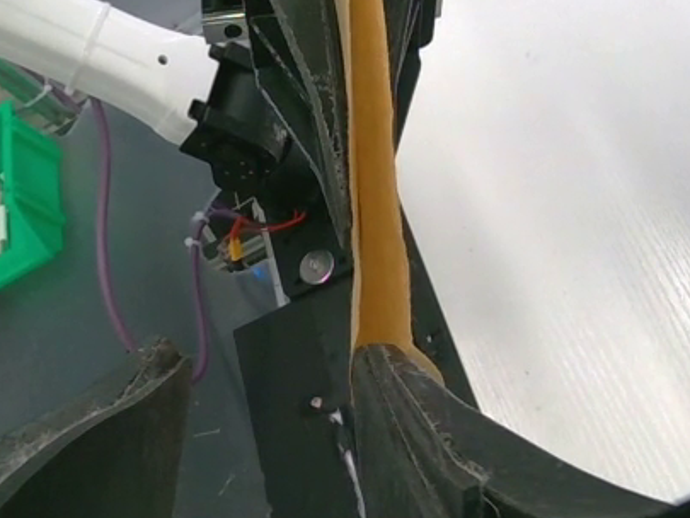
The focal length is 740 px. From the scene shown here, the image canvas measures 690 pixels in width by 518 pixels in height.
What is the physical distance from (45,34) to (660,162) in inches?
16.03

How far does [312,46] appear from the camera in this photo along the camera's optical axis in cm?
19.1

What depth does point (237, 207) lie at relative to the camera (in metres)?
0.64

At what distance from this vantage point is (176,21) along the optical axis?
2.648 ft

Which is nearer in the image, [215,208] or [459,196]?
[459,196]

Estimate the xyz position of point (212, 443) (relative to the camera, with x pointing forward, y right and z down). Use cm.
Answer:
(56.7, -10.4, 14.4)

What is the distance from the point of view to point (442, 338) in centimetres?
52.0

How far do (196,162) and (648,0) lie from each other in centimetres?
40.5

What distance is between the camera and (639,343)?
461 mm

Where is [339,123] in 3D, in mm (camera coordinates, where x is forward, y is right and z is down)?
(193, -2, -36)

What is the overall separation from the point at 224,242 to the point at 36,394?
240 millimetres

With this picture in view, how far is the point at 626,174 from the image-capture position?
50.7 cm

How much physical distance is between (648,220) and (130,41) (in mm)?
355

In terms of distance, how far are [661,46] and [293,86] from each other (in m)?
0.41

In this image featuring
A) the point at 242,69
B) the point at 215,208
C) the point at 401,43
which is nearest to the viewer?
the point at 401,43

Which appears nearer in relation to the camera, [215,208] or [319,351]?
[319,351]

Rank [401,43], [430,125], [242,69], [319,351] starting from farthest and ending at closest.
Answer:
1. [430,125]
2. [319,351]
3. [242,69]
4. [401,43]

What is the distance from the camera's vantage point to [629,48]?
21.38 inches

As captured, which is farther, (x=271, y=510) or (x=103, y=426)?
(x=271, y=510)

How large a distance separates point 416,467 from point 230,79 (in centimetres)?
44.2

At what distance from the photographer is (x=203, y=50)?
0.49m

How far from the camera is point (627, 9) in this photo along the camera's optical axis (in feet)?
1.83

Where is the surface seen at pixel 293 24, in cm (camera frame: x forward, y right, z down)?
(18.9, -1.4, -6.1)
